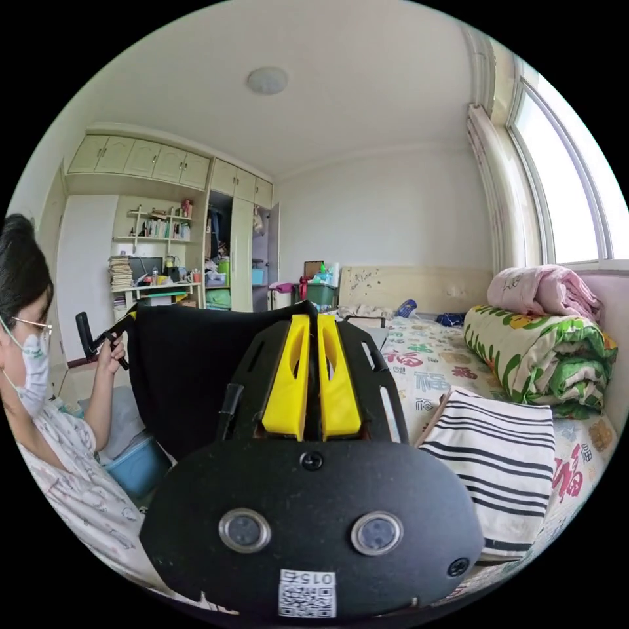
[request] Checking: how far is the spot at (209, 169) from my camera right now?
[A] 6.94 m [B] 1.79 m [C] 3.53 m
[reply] B
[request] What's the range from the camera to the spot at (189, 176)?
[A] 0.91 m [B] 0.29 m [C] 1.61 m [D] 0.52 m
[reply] C
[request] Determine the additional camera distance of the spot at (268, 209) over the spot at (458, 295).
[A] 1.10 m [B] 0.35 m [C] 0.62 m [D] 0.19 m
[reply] A
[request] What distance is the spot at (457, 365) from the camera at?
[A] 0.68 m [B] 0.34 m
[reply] A
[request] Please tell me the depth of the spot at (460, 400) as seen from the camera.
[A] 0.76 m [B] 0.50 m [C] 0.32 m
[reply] C
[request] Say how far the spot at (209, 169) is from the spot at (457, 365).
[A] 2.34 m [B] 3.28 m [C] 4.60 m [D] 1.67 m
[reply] B
